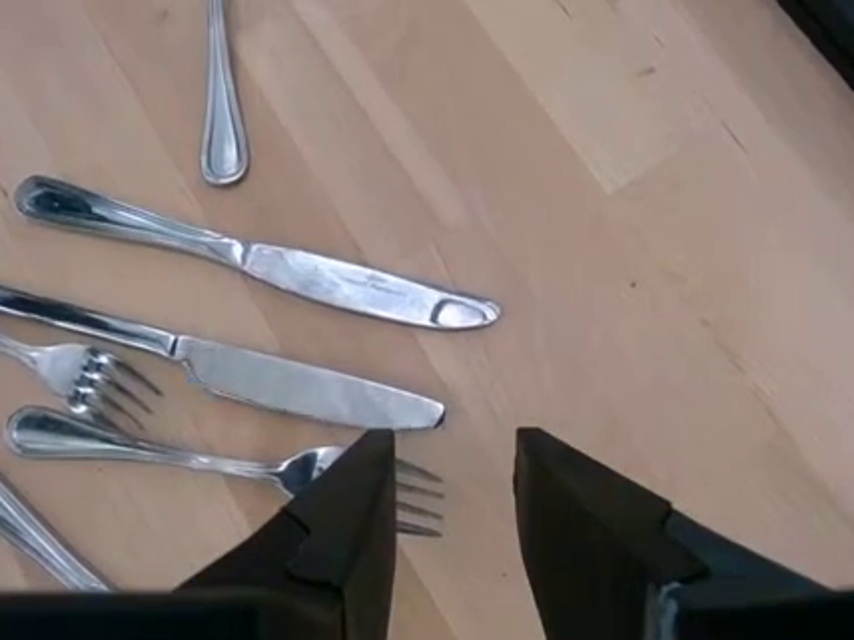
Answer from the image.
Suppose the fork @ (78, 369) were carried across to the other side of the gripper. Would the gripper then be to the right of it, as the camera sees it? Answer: No
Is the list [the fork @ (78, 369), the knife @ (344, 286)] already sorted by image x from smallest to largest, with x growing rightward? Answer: Yes
